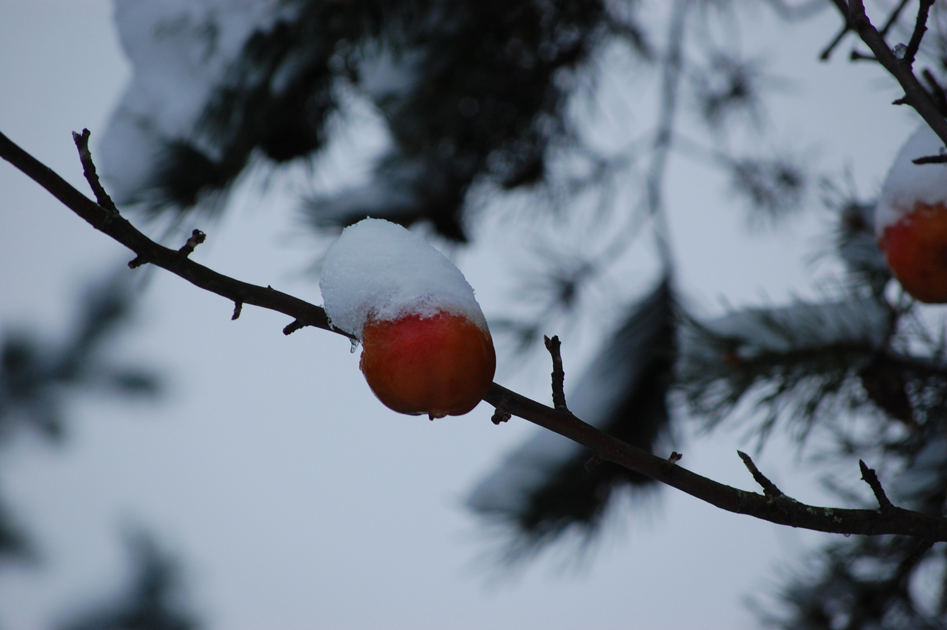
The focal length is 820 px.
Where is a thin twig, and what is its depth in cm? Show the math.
Pixel: (92, 171)
Edge pixels: (75, 132), (111, 213)
Size in the image = sqrt((111 - 75)**2 + (213 - 132)**2) = 89 px
Physical size ~ 3.3 cm
Distance = focal length * physical size / size in the image = 820 * 3.3 / 89 = 30.4 cm
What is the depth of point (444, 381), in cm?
35.1
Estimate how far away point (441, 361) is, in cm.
35.2
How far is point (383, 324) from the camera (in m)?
0.365
